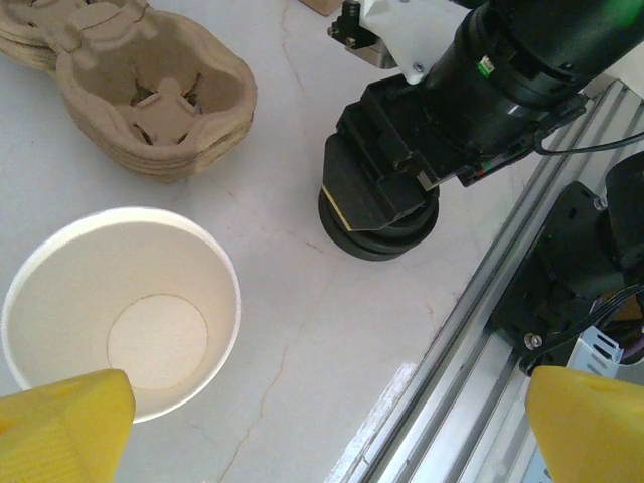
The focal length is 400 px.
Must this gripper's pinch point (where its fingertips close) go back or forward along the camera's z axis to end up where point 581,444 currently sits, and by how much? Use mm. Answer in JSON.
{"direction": "back", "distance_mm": 18}

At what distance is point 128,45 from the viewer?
0.845 ft

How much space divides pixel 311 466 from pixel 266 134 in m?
0.251

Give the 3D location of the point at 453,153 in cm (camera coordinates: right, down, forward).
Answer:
(6.5, -4.4, 19.7)

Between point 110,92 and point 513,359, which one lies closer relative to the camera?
point 110,92

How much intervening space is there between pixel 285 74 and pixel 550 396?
344 mm

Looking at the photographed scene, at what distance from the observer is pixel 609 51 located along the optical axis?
14.1cm

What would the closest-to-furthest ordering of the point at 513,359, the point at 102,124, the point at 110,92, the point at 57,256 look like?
the point at 57,256
the point at 102,124
the point at 110,92
the point at 513,359

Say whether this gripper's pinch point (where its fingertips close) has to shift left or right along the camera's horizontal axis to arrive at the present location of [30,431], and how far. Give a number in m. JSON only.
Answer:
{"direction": "left", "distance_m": 0.050}

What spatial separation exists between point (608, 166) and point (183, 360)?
472 mm

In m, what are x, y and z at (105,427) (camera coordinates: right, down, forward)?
(-0.047, 0.040, 0.084)

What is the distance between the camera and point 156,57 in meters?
0.276

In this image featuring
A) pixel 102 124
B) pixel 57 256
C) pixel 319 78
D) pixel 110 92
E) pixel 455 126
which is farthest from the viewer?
pixel 319 78

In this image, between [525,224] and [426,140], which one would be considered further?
[525,224]

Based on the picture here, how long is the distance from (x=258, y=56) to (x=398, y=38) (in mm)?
195

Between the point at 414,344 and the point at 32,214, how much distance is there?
282mm

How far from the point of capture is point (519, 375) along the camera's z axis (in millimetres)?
313

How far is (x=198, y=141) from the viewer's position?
0.784 feet

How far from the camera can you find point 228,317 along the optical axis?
178mm

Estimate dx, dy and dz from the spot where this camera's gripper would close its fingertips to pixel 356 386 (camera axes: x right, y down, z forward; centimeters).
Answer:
(2.2, 6.7, 18.3)

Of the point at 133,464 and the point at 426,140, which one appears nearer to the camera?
the point at 426,140

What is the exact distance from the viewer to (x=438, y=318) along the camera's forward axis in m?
0.312

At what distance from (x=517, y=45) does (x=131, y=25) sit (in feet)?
0.783

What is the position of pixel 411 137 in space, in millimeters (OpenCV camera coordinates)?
(43, -51, 194)

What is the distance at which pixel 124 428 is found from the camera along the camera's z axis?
0.091m

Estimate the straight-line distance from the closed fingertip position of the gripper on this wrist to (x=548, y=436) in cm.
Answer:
4.9

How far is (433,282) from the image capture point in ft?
1.059
